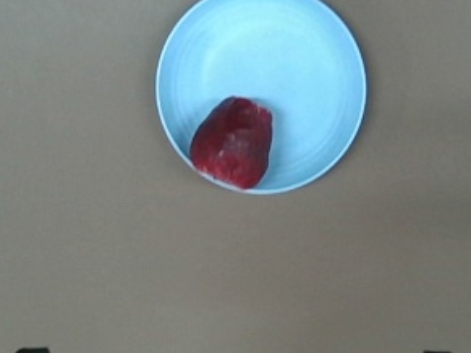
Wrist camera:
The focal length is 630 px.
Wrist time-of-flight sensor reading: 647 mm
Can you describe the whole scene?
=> A round, light blue dish sits on a plain brownish surface. A single dark red, lumpy object rests in it near the rim. The rest of the surface is mostly bare, with small dark shapes at the bottom corners of the view.
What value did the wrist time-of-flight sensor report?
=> 647 mm
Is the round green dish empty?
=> No, and the dish is light blue, not green.
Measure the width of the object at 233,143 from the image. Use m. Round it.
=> 0.07
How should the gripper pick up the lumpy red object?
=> Grip it gently around its sides and lift it straight up so the dish doesn't tip.
